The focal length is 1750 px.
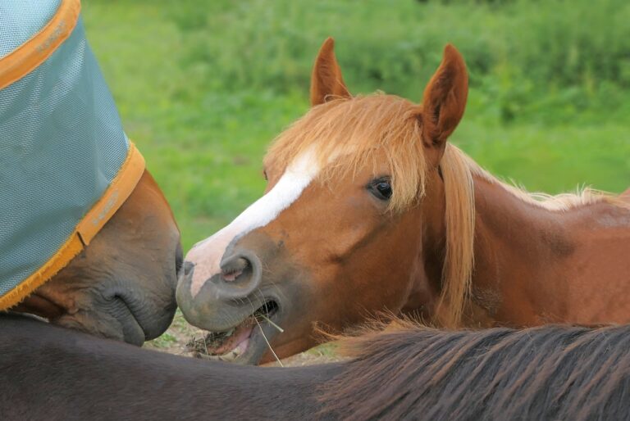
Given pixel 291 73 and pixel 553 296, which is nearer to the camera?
pixel 553 296

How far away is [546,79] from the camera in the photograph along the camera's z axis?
1889 cm

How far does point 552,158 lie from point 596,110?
261 cm

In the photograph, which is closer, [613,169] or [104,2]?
[613,169]

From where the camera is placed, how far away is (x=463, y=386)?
351 cm

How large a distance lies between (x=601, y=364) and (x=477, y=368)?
25 centimetres

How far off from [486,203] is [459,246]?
13.0 inches

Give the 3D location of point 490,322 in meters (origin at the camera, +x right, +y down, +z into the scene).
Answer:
(0.62, 0.39, 6.18)

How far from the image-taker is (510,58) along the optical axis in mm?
19359

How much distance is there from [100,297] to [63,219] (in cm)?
37

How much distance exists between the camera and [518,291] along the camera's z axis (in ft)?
20.3

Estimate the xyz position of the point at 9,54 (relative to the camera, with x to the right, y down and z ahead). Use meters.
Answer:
(-0.80, -0.41, 4.59)

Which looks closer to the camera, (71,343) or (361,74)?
(71,343)

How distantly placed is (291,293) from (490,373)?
5.99ft

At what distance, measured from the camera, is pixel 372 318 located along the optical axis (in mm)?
5711

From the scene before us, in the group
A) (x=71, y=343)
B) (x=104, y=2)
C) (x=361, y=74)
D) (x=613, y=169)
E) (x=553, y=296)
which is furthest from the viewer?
(x=104, y=2)

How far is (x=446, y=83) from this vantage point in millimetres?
5707

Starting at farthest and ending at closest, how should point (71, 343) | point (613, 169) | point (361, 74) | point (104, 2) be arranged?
point (104, 2), point (361, 74), point (613, 169), point (71, 343)

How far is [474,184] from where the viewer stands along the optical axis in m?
6.15

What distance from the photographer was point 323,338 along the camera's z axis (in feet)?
18.3

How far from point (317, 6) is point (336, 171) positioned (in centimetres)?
1773

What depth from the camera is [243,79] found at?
19.7 metres

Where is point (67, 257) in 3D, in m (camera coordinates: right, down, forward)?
(-0.72, 0.14, 5.10)
